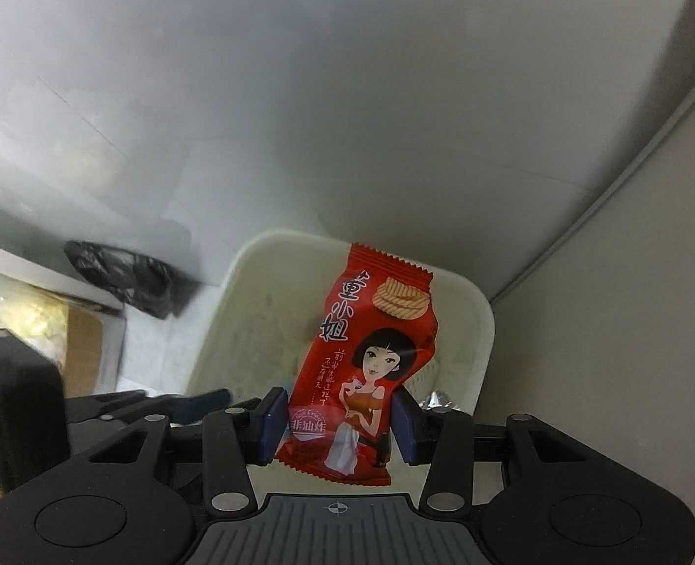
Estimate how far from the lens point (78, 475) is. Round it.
5 cm
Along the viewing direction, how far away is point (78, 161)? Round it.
23 cm
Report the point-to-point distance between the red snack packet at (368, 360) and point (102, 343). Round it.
91 cm
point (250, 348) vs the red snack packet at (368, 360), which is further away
point (250, 348)
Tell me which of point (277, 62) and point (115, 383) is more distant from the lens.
point (115, 383)
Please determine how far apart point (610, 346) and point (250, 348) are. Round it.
29 cm
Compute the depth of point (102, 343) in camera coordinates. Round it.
78 cm
